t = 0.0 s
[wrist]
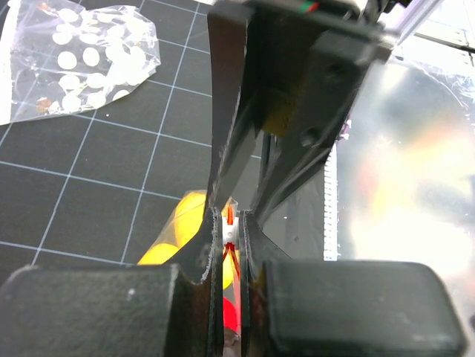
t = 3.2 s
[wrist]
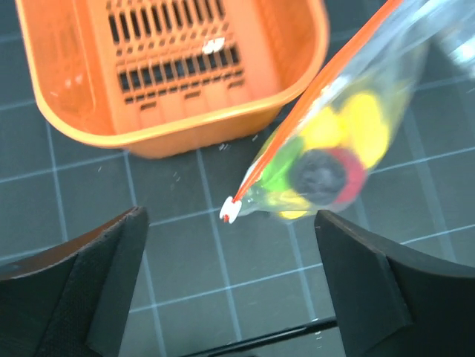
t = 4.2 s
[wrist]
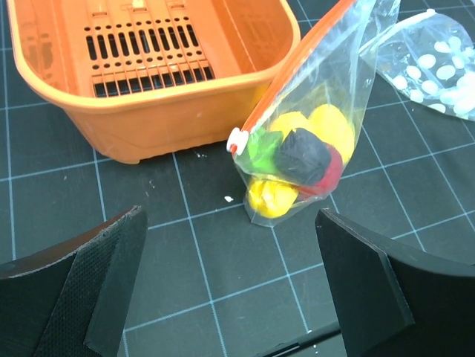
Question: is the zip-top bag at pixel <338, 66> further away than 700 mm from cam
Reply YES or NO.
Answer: NO

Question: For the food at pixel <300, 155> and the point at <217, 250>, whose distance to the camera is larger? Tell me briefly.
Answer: The point at <217, 250>, by depth.

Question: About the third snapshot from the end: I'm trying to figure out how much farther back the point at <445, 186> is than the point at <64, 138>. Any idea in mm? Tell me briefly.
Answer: Around 124 mm deeper.

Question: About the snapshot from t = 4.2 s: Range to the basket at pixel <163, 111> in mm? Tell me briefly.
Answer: About 284 mm.

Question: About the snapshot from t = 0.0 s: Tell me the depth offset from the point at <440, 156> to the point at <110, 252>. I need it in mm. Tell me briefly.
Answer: Estimated -203 mm.

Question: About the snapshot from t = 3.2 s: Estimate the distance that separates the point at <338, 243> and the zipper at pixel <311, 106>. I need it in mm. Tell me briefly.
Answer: I get 125 mm.

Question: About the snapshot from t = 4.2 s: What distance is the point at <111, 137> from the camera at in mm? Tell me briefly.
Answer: 308 mm, roughly.

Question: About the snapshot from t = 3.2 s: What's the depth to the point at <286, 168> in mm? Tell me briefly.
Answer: Around 295 mm.

